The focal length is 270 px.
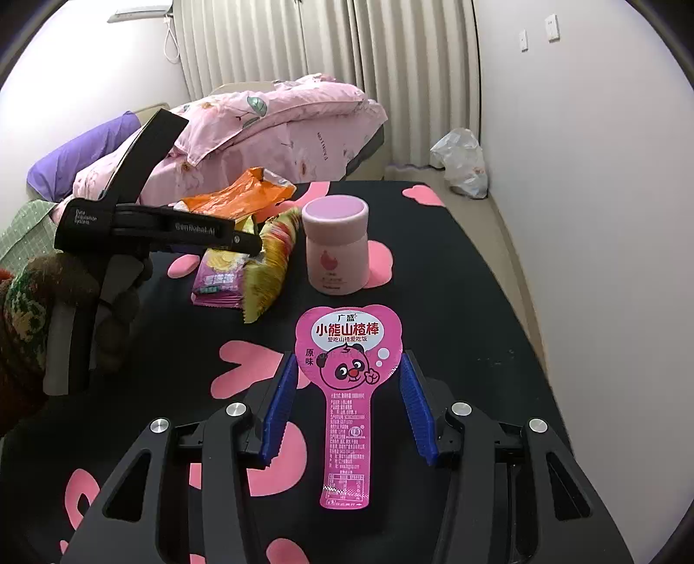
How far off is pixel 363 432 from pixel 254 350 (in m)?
0.105

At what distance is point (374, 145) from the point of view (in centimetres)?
129.6

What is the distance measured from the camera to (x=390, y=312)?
12.7 centimetres

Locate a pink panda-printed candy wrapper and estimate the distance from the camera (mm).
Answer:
(347, 373), 114 mm

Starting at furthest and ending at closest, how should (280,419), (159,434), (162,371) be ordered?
(162,371), (280,419), (159,434)

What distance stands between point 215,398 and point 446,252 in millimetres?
240

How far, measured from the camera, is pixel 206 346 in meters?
0.179

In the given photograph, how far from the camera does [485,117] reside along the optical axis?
1.401 meters

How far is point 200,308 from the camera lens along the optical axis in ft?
0.685

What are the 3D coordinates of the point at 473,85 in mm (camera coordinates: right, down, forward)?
(928, -1520, 1378)

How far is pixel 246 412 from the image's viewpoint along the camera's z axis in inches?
2.89

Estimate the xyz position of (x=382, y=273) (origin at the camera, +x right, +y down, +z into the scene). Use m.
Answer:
(0.031, -0.016, 0.234)

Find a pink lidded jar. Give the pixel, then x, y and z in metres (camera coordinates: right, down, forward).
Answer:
[336,247], at (-0.008, -0.031, 0.190)

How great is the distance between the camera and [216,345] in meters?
0.180

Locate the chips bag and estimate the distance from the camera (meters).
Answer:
(217, 282), 0.214 meters

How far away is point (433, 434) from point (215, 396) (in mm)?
139

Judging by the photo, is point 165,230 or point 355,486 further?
point 165,230

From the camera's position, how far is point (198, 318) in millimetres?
200

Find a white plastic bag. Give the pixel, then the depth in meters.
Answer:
[460, 161], 1.385 meters

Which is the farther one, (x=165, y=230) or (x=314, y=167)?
(x=314, y=167)

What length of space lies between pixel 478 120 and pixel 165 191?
2055mm
